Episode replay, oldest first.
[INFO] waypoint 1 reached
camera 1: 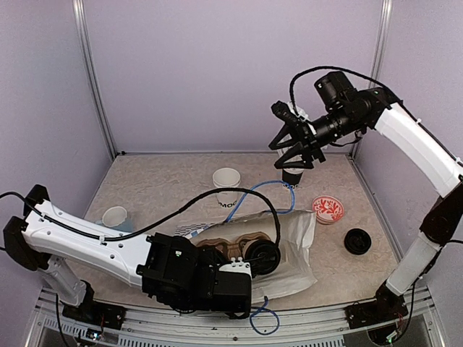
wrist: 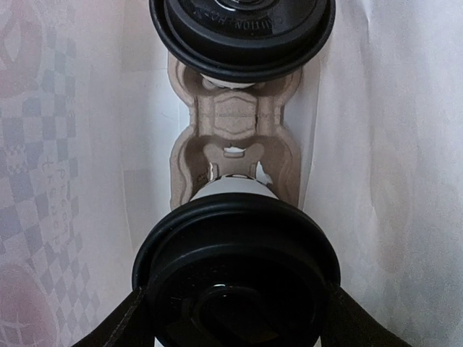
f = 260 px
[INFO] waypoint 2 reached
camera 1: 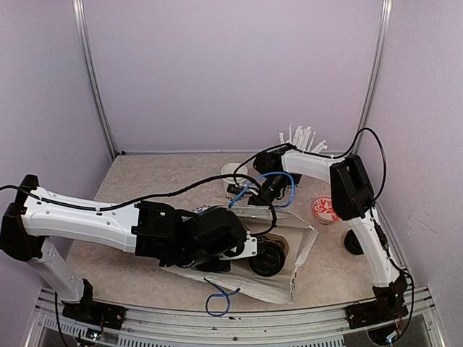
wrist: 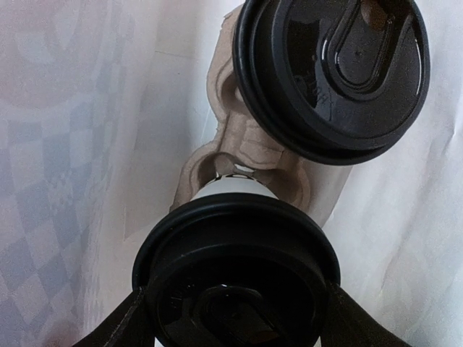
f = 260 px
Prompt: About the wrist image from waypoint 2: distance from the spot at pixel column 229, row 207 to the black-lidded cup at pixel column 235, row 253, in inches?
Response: About 0.7 inches

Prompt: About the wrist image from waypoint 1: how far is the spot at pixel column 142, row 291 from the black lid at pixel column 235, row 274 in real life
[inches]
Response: About 1.5 inches

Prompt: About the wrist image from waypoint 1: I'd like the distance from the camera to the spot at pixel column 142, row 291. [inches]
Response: About 3.4 inches

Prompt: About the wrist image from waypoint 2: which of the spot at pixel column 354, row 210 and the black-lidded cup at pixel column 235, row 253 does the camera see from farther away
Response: The spot at pixel column 354, row 210

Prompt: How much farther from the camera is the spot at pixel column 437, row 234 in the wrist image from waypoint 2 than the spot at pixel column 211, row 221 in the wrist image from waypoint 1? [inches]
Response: 2.7 inches

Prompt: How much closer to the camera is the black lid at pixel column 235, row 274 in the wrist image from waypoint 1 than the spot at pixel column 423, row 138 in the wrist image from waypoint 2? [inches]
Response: 3.2 inches

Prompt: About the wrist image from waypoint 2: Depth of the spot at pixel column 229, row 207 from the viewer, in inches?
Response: About 3.5 inches

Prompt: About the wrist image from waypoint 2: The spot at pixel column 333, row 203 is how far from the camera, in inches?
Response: About 8.5 inches

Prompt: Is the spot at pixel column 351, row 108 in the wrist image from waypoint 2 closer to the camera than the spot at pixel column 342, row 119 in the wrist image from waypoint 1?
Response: Yes

